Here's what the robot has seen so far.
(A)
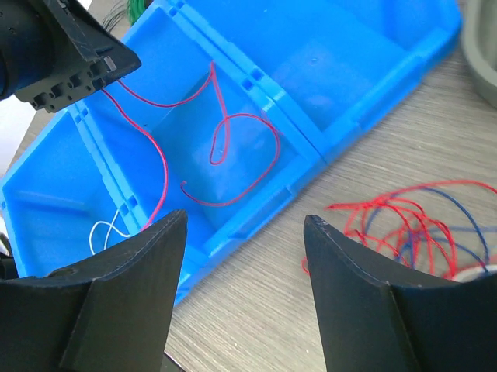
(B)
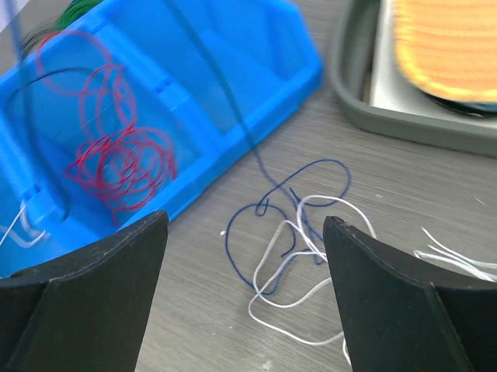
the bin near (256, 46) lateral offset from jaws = 1.0 cm right.
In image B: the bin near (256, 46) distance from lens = 40.0 cm.
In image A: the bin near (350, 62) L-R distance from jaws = 11.0 cm right.
